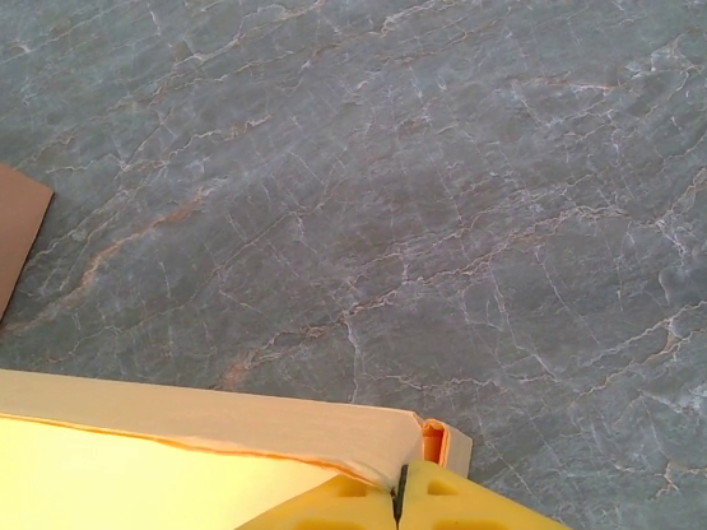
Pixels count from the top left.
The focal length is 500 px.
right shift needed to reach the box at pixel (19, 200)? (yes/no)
no

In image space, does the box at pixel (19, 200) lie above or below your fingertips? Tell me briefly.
The box at pixel (19, 200) appears above the fingertips in the camera image.

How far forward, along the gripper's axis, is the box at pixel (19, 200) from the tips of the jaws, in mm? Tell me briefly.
Roughly 203 mm.

